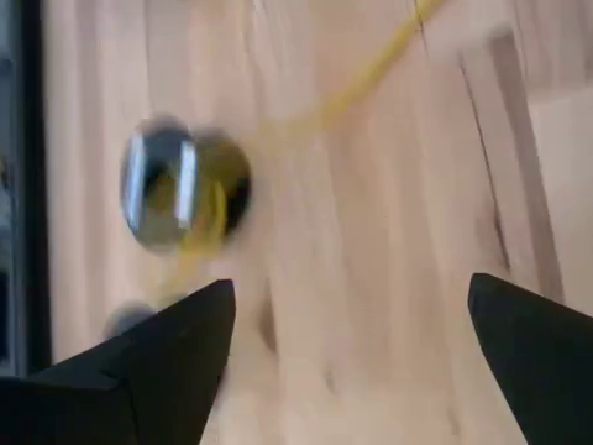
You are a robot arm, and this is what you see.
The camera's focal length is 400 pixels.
Input: Estimate depth: the point at (455, 392).
(A) 6.1 inches (B) 3.8 inches (C) 9.7 inches (D) 15.6 inches
Output: (A) 6.1 inches
Input: is the point at (421, 210) nearer to camera compared to the point at (318, 132)
(A) No (B) Yes
Output: (B) Yes
Input: Depth estimate for the point at (463, 266), please.
(A) 3.6 inches (B) 6.1 inches
Output: (B) 6.1 inches
Input: In this image, which is closer: the point at (393, 67) or the point at (89, 292)?
(A) the point at (393, 67) (B) the point at (89, 292)
Output: (A) the point at (393, 67)
Input: what's the real distance the point at (463, 266) to the point at (421, 210)
(A) 1.1 inches (B) 4.0 inches (C) 2.6 inches (D) 1.7 inches
Output: (A) 1.1 inches
